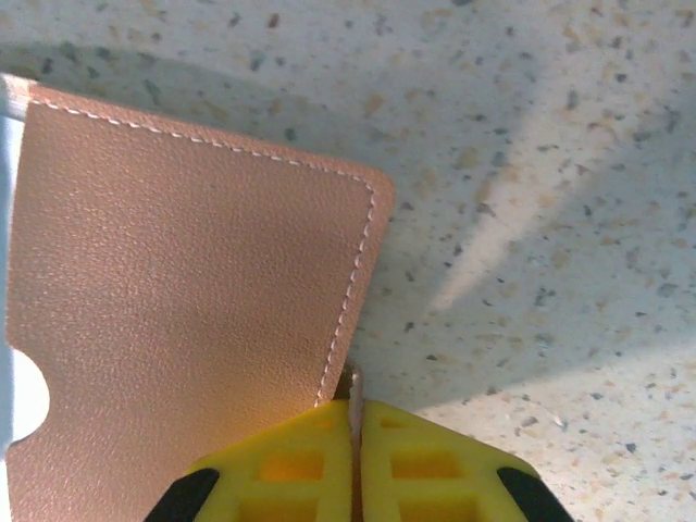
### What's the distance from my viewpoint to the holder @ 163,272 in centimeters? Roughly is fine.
~8 cm

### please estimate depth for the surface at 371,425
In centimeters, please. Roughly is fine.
~8 cm

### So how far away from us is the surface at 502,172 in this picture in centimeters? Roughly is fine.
~8 cm

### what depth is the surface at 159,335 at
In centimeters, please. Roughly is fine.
~8 cm

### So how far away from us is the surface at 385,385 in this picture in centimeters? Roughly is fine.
~9 cm

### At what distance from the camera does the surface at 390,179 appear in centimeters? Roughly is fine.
~8 cm

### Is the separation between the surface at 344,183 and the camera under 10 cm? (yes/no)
yes

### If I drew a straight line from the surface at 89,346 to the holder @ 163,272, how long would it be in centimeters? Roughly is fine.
~2 cm

